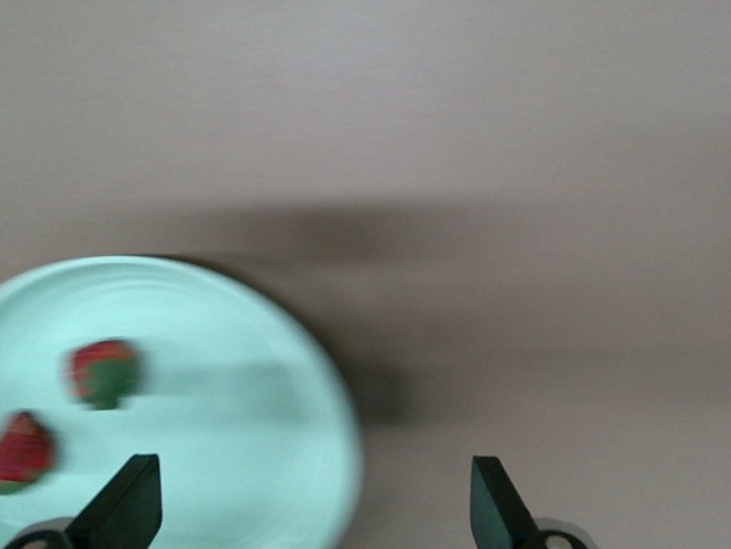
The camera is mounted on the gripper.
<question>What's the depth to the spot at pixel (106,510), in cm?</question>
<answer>11.7</answer>
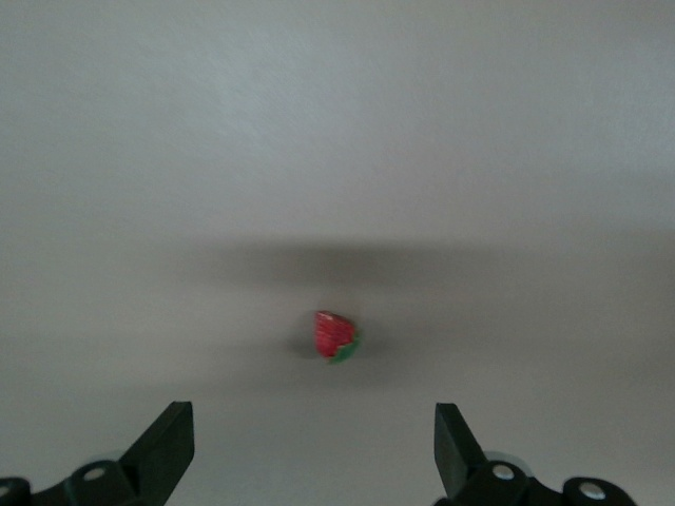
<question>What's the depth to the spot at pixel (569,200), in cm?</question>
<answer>29.6</answer>
